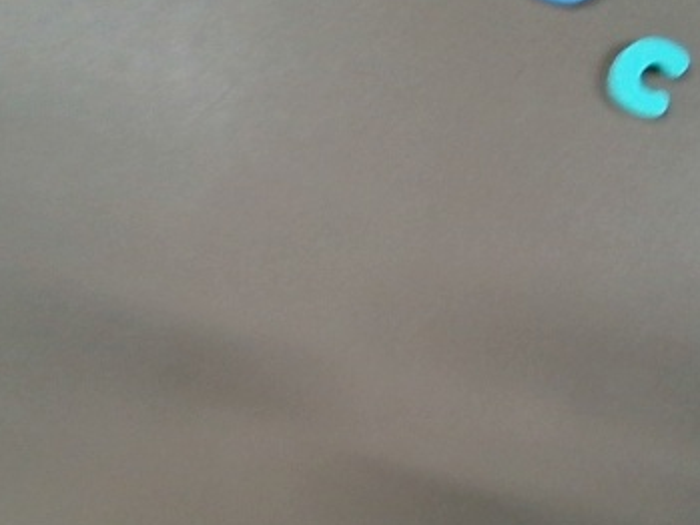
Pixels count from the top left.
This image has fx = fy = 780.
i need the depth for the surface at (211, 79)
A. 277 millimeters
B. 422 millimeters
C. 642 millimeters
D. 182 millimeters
A. 277 millimeters
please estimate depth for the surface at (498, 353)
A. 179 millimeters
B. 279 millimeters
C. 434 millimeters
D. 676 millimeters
B. 279 millimeters
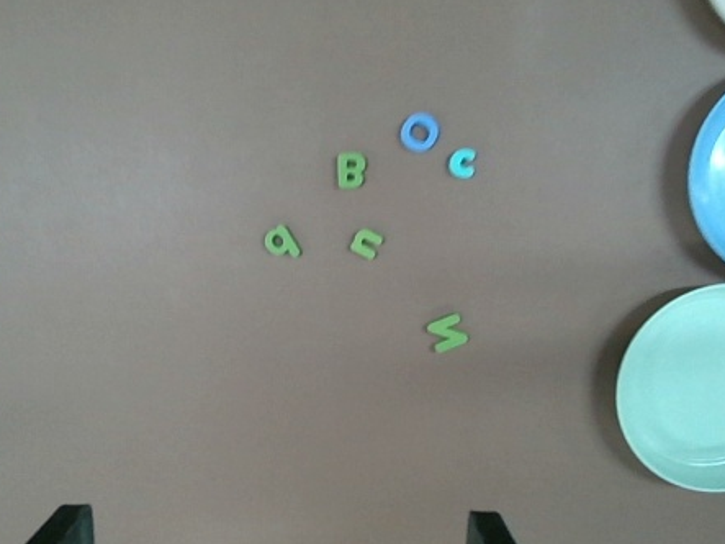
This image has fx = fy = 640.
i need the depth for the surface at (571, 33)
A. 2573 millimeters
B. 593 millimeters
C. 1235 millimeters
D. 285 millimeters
B. 593 millimeters
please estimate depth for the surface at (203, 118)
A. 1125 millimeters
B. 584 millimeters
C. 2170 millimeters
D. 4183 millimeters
B. 584 millimeters
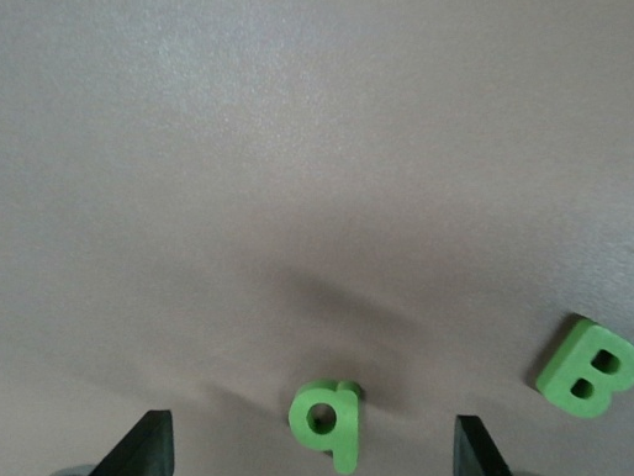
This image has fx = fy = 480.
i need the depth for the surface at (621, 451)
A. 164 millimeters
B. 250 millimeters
A. 164 millimeters
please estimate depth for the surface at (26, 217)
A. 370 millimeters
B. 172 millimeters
B. 172 millimeters
